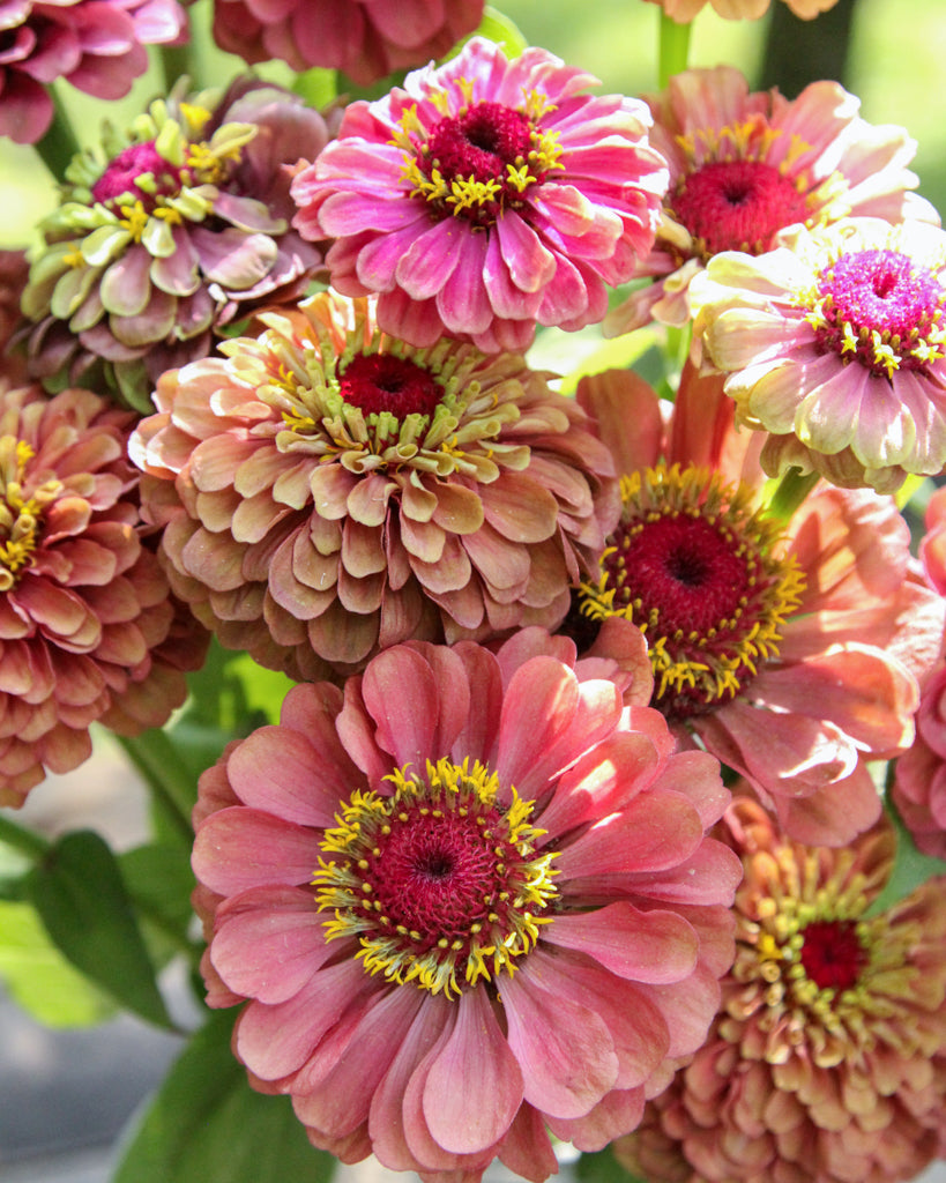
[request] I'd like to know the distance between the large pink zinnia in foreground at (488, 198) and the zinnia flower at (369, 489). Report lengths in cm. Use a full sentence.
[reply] The straight-line distance between the large pink zinnia in foreground at (488, 198) and the zinnia flower at (369, 489) is 4.4 centimetres.
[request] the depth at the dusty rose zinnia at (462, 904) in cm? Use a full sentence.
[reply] The camera is separated from the dusty rose zinnia at (462, 904) by 26.1 centimetres.
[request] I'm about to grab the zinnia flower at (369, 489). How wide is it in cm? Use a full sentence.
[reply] The real width of the zinnia flower at (369, 489) is roughly 6.7 centimetres.
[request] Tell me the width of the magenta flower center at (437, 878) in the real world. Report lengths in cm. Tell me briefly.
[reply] The magenta flower center at (437, 878) measures 3.3 centimetres across.
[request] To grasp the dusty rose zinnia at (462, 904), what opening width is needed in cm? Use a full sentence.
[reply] The dusty rose zinnia at (462, 904) has a width of 7.3 centimetres.
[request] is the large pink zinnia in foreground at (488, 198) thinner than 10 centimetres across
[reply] Yes.
